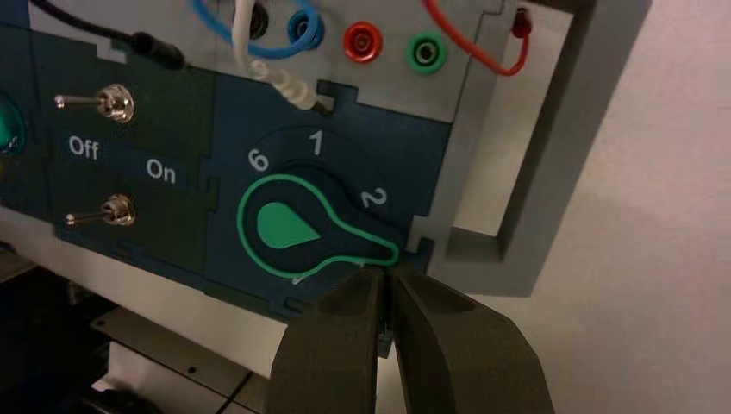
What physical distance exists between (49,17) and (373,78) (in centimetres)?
15.5

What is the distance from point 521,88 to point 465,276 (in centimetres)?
11.9

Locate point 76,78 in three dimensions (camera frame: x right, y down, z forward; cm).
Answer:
(-13.6, -6.0, 17.1)

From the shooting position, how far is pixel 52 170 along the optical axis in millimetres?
192

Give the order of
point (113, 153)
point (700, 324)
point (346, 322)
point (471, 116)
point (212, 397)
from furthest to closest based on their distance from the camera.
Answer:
point (212, 397) → point (700, 324) → point (113, 153) → point (471, 116) → point (346, 322)

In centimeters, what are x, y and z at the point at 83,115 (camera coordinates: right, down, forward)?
(-13.6, -4.4, 17.6)

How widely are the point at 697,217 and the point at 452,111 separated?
0.546ft

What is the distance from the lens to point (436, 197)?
0.142m

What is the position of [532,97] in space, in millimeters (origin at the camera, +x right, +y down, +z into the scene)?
(94, -60, 204)

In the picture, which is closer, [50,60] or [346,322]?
[346,322]

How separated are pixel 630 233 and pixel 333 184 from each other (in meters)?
0.177

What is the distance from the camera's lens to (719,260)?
0.199 metres

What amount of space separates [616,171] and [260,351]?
0.288 meters

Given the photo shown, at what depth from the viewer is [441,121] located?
133 millimetres

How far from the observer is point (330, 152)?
148 mm

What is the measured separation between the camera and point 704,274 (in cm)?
20.2

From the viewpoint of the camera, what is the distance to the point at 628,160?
0.197 metres

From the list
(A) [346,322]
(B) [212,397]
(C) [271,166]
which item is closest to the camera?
(A) [346,322]

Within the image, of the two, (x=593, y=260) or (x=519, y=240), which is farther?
(x=593, y=260)

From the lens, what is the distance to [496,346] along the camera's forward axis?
73mm

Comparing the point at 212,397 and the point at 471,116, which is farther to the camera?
the point at 212,397

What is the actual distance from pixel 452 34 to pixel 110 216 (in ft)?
0.586

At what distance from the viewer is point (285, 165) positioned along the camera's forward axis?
0.154 meters
